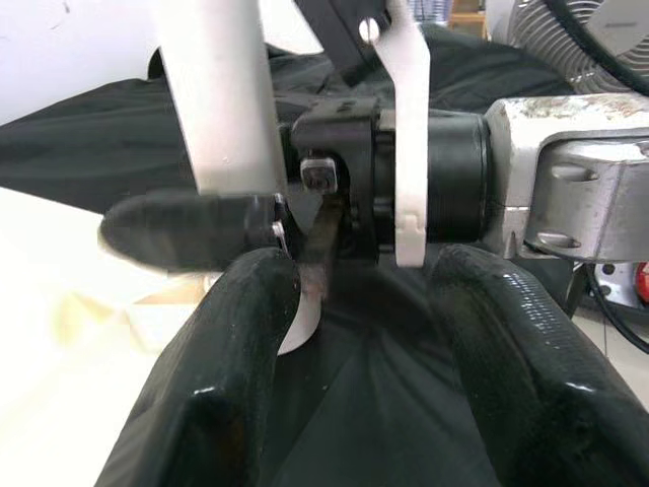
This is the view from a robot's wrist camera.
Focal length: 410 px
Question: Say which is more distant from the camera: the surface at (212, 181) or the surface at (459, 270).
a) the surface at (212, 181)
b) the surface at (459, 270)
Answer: a

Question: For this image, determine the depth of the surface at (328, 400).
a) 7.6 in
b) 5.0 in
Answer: a

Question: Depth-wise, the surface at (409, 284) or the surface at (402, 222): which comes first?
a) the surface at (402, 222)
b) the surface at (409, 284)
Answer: a

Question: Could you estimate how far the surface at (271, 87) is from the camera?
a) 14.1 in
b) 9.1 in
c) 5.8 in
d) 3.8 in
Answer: c

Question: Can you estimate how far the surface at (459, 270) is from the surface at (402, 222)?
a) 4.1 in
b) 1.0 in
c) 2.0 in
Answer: c

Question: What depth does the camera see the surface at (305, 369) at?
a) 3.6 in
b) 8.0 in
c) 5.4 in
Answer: b

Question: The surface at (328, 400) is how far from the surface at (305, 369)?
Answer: 0.8 in

